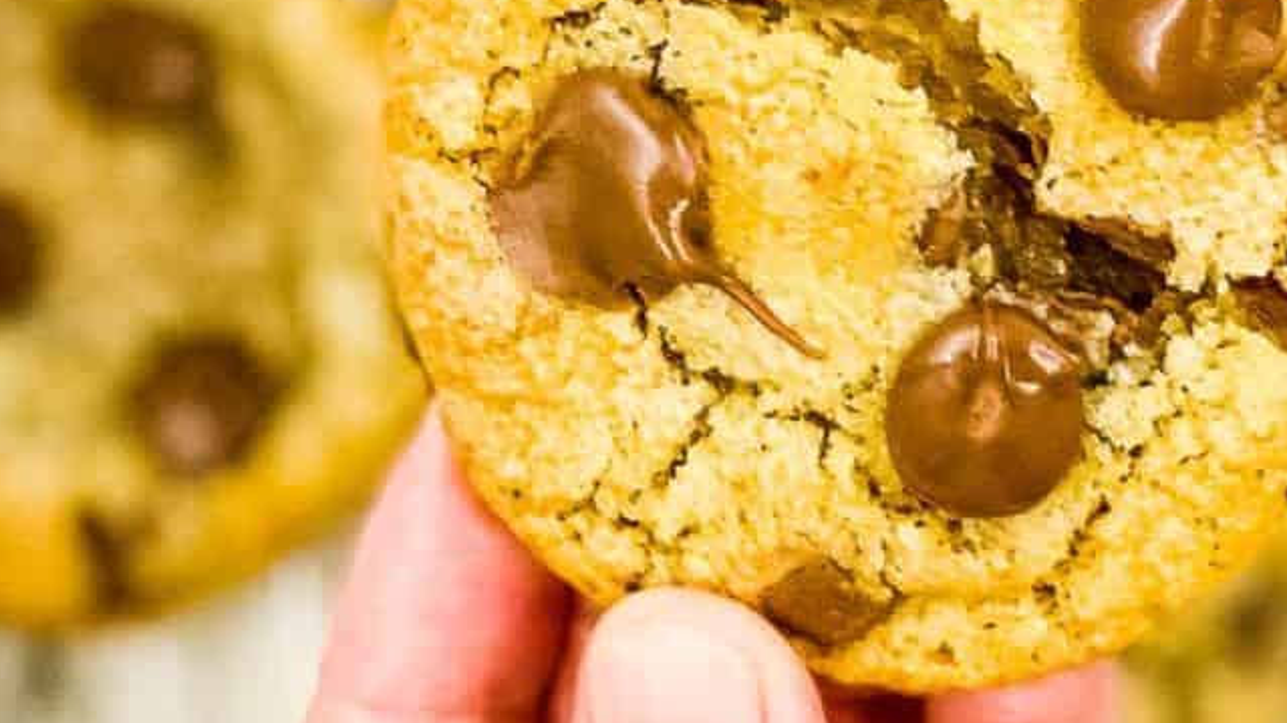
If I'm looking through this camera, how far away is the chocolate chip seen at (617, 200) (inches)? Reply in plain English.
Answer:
It's about 11 inches away.
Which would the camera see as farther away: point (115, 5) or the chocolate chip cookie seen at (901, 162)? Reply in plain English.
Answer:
Point (115, 5) is further away.
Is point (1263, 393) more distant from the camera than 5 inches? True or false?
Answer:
true
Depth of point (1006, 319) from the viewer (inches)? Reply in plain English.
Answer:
Depth: 11 inches.
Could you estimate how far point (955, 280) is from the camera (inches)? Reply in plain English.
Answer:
Roughly 11 inches from the viewpoint.
